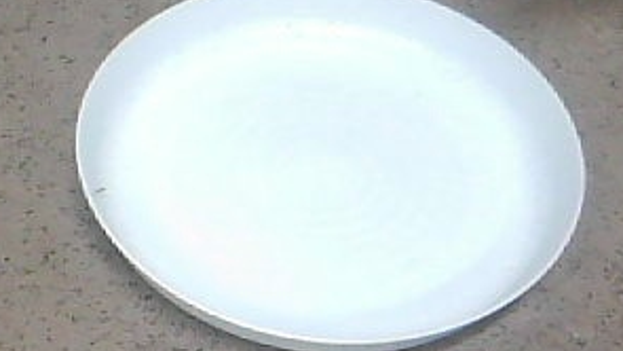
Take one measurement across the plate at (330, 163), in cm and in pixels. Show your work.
Real size ≈ 18.1 cm
Edge pixels: (79, 165), (583, 165)
Size in pixels = 583 - 79 = 504 px
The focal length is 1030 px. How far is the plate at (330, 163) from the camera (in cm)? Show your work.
Depth = focal length × real size / size in pixels = 1030 × 18.1 / 504 = 37.0 cm
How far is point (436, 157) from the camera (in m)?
0.395
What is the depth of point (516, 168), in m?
0.388
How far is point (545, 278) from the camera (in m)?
0.366
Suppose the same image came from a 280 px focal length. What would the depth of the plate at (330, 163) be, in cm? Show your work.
Depth = focal length × real size / size in pixels = 280 × 18.1 / 504 = 10.1 cm
